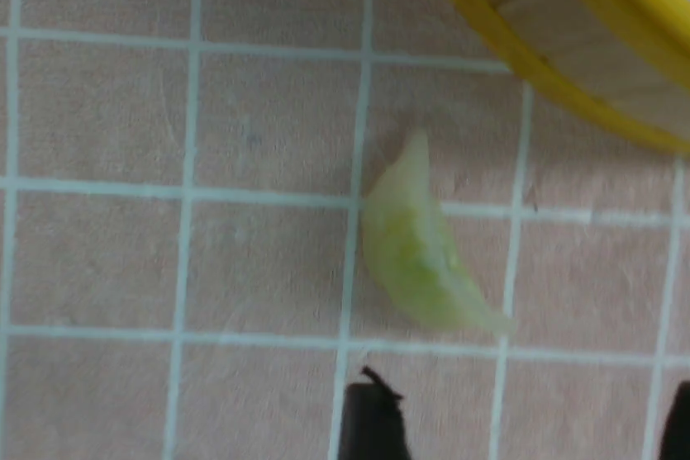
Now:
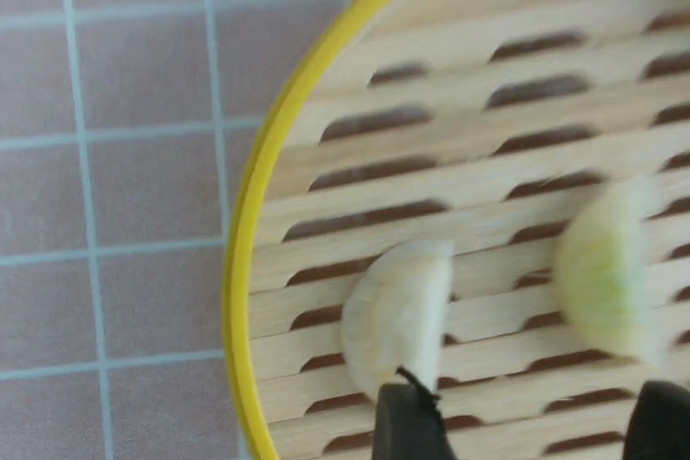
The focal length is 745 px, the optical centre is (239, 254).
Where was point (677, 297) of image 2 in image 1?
out of view
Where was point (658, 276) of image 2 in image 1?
out of view
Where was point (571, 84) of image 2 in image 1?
out of view
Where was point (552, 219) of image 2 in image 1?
out of view
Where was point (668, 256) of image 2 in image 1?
out of view
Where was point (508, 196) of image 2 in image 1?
out of view
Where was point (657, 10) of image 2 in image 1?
out of view
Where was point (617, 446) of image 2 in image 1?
on the gripper
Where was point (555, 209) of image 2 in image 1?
out of view
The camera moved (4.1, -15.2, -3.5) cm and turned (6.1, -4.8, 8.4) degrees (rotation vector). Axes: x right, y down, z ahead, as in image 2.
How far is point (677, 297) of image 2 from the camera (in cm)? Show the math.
In image 1: out of view, so can't triangulate
Depth ≈ 22.5 cm
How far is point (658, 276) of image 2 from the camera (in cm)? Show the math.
In image 1: out of view, so can't triangulate
Depth ≈ 22.3 cm
